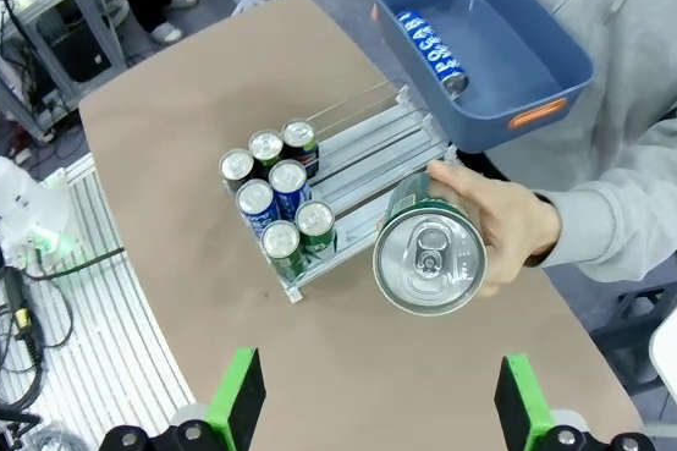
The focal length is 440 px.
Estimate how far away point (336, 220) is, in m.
0.732
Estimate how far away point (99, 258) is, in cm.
79.0
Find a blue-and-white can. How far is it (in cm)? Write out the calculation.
Pixel: (289, 179)
Edges: (275, 195), (307, 183)
Span in the image = √((307 - 275)² + (195 - 183)²) = 34 px
Actual span ≈ 4.7 cm
Depth = focal length · actual span / span in the image = 440 · 4.7 / 34 = 60.8 cm
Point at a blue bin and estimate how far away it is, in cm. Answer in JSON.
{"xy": [527, 70], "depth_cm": 56.2}
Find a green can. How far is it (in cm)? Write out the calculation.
Pixel: (280, 235)
Edges: (267, 254), (299, 249)
Span in the image = √((299 - 267)² + (254 - 249)²) = 32 px
Actual span ≈ 4.4 cm
Depth = focal length · actual span / span in the image = 440 · 4.4 / 32 = 60.5 cm
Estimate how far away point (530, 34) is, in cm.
55.4
